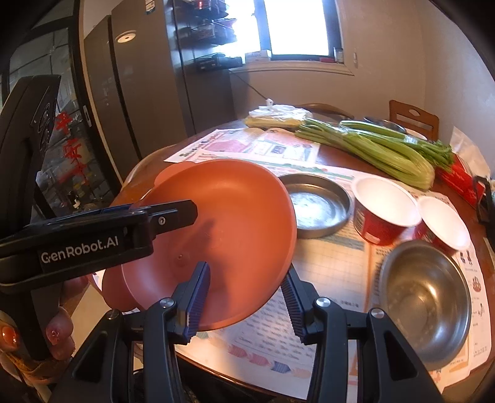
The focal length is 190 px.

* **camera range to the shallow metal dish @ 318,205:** 27 centimeters
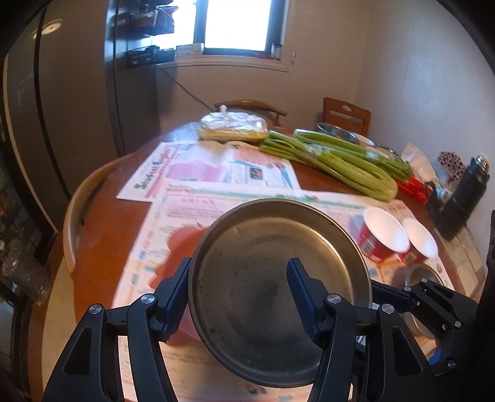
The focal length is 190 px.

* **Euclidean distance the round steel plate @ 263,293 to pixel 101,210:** 34 centimeters
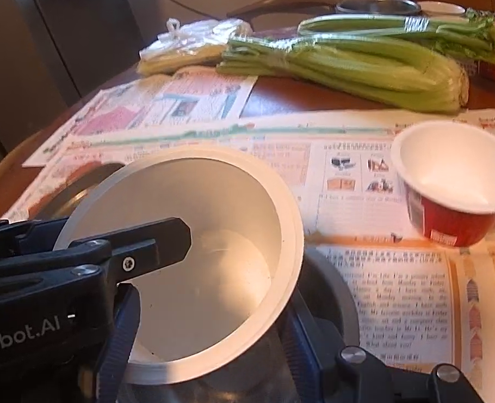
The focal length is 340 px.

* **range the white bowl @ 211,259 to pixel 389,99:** 31 centimeters
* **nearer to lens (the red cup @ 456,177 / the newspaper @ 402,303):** the newspaper
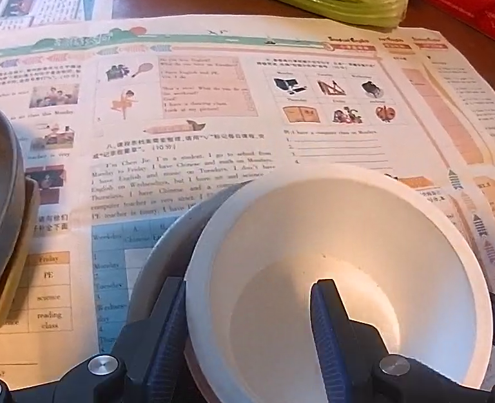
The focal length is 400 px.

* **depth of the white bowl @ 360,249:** 16 centimeters
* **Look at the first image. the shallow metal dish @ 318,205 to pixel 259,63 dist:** 135 centimeters
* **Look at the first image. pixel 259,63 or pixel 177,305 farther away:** pixel 259,63
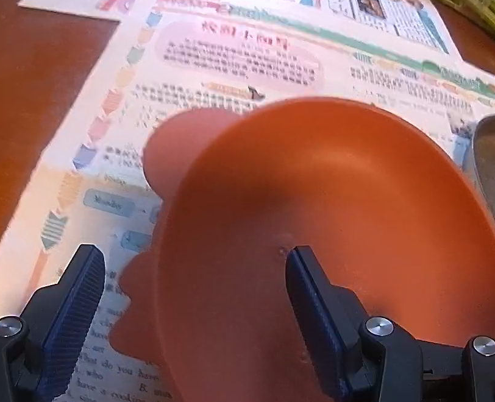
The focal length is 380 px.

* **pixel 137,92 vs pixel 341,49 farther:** pixel 341,49
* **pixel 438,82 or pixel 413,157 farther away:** pixel 438,82
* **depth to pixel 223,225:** 14 centimeters
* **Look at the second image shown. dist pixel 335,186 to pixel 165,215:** 39 centimeters
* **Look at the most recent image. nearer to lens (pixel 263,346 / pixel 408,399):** pixel 408,399
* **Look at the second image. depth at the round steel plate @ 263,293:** 12 centimeters
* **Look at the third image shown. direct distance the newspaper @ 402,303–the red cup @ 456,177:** 12 centimeters
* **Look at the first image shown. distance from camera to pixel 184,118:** 86 centimeters
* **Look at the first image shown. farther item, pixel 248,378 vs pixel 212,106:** pixel 212,106
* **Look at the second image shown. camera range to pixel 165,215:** 30 centimeters
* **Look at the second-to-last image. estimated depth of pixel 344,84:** 30 centimeters
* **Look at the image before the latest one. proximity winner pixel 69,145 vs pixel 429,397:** pixel 429,397
